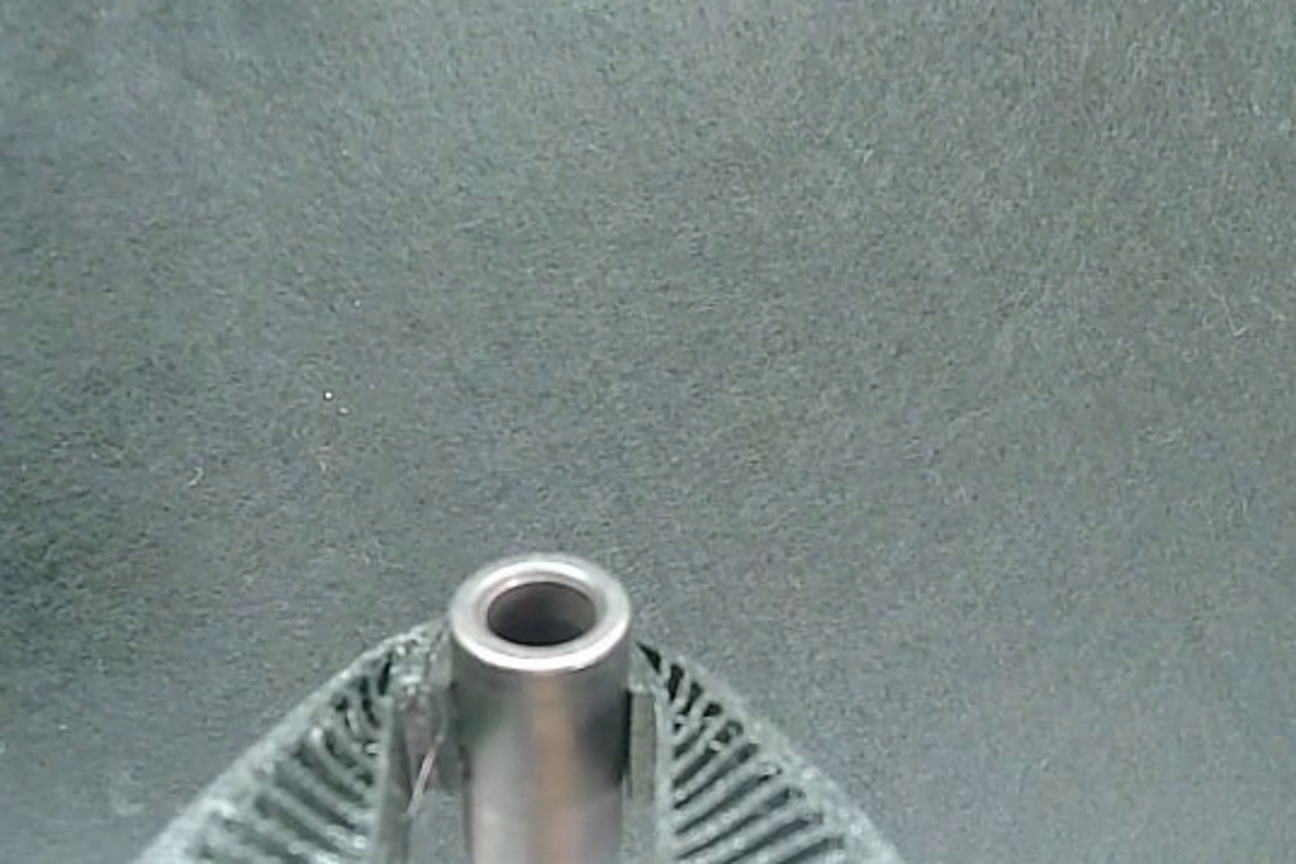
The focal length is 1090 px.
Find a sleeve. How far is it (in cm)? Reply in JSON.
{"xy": [539, 771], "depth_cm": 11.9}
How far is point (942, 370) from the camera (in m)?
0.271
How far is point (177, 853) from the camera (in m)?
0.091
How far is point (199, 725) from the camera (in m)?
0.207
